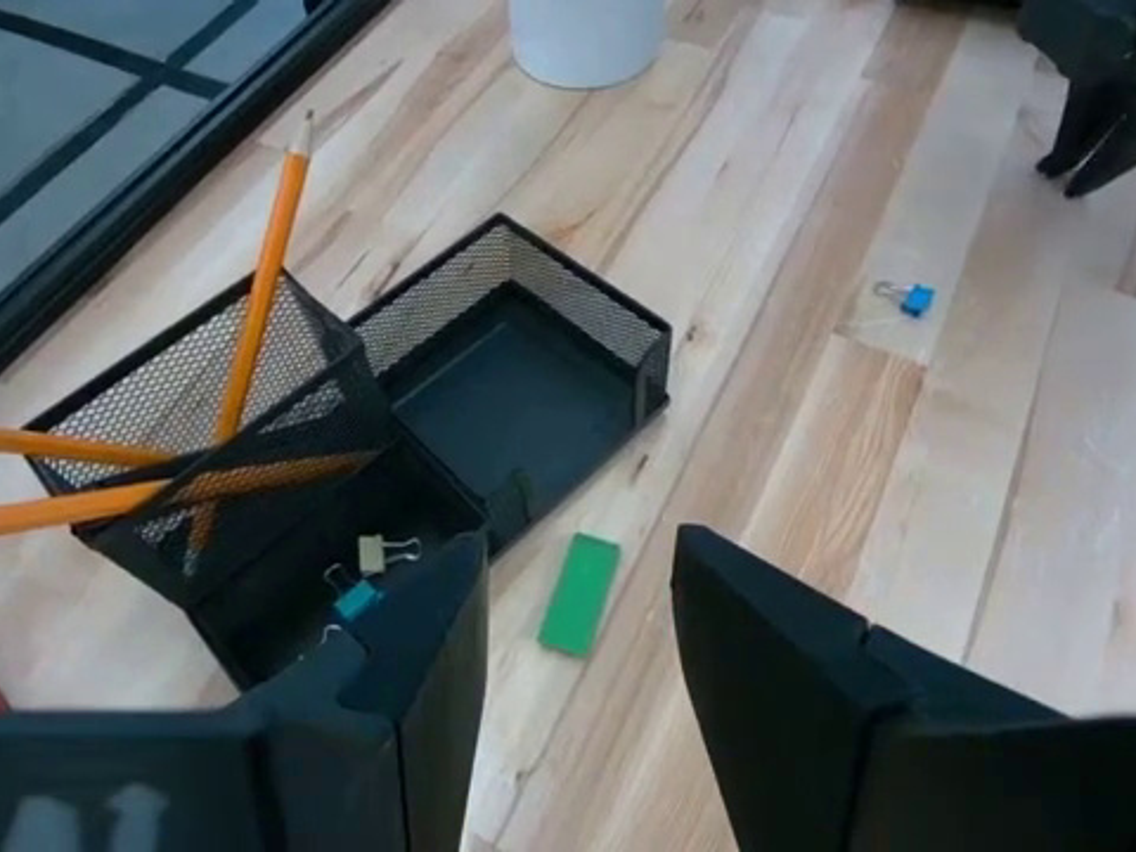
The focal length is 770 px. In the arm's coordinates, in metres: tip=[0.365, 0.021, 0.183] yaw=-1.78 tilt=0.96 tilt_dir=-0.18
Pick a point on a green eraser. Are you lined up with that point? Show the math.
Green eraser: pixel (581, 592)
Spot straight below the gripper: (567, 799)
Offset right in the image ≈ 0.008 m
Offset up in the image ≈ 0.072 m
Image right, in the arm's axes = (cos(yaw), sin(yaw)) = (cos(-1.78), sin(-1.78)) = (-0.208, -0.978)
Image up, in the arm's axes = (-sin(yaw), cos(yaw)) = (0.978, -0.208)
Move = offset right × image right + offset up × image up = 0.008 × (-0.208, -0.978) + 0.072 × (0.978, -0.208) = (0.069, -0.023) m
Target = tip + move = (0.365, 0.021) + (0.069, -0.023) = (0.434, -0.002) m
Length of the move = √(0.069² + (-0.023)²) = 0.073 m
Lined up (within 0.02 m)? 0.073 ≥ 0.02, so no
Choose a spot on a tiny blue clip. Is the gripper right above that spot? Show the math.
Tiny blue clip: pixel (905, 297)
Spot straight below the gripper: (567, 799)
Offset right in the image ≈ 0.168 m
Offset up in the image ≈ 0.214 m
Image right, in the arm's axes = (cos(yaw), sin(yaw)) = (cos(-1.78), sin(-1.78)) = (-0.208, -0.978)
Image up, in the arm's axes = (-sin(yaw), cos(yaw)) = (0.978, -0.208)
Move = offset right × image right + offset up × image up = 0.168 × (-0.208, -0.978) + 0.214 × (0.978, -0.208) = (0.174, -0.209) m
Target = tip + move = (0.365, 0.021) + (0.174, -0.209) = (0.539, -0.188) m
Length of the move = √(0.174² + (-0.209)²) = 0.272 m
Lined up (within 0.02 m)? 0.272 ≥ 0.02, so no
